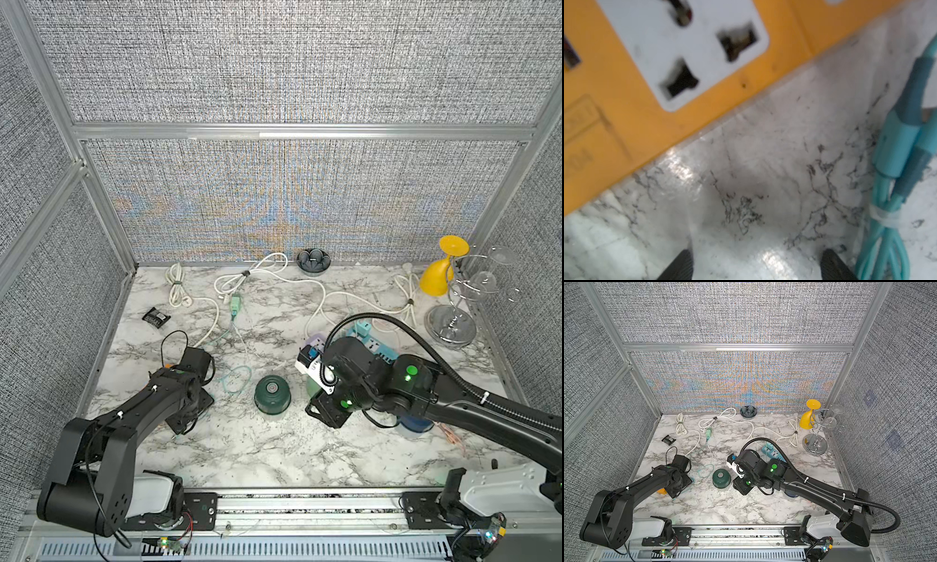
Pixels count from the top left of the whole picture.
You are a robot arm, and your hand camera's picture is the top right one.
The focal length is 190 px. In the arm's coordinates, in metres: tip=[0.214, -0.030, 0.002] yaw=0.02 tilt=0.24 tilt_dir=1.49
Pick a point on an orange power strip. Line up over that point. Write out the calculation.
Orange power strip: pixel (641, 120)
Where the gripper would land: (752, 259)
Error right in the picture ~ -0.034 m
Error up in the picture ~ 0.067 m
Picture right, in the arm's axes = (cos(yaw), sin(yaw)) = (cos(0.02), sin(0.02)) = (1.000, 0.020)
Picture up, in the arm's axes = (-sin(yaw), cos(yaw)) = (-0.020, 1.000)
Move = error right * picture right + error up * picture up = -0.034 * (1.000, 0.020) + 0.067 * (-0.020, 1.000) = (-0.035, 0.066) m
Target = tip + move = (0.214, -0.030) + (-0.035, 0.066) = (0.179, 0.036) m
Distance to move = sqrt((-0.035)**2 + 0.066**2) = 0.075 m
Lined up to begin with (within 0.02 m)? 0.075 >= 0.02, so no
